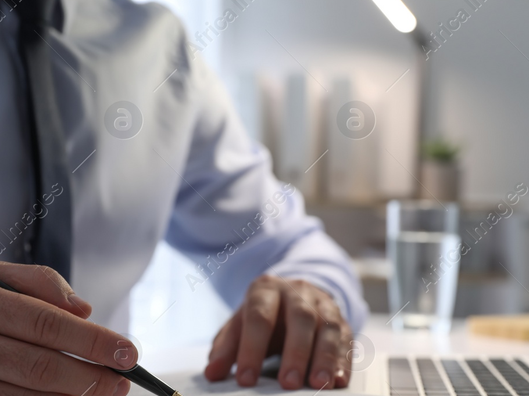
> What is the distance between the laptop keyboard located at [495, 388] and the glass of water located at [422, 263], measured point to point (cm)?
About 39.2 cm.
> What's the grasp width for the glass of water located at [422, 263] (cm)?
About 7.2 cm across.
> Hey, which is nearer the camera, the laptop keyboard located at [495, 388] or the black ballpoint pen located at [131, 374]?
The black ballpoint pen is closer.
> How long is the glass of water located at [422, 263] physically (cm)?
I'd put the glass of water located at [422, 263] at 13.3 cm.
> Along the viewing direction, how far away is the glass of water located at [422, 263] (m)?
About 0.887 m.
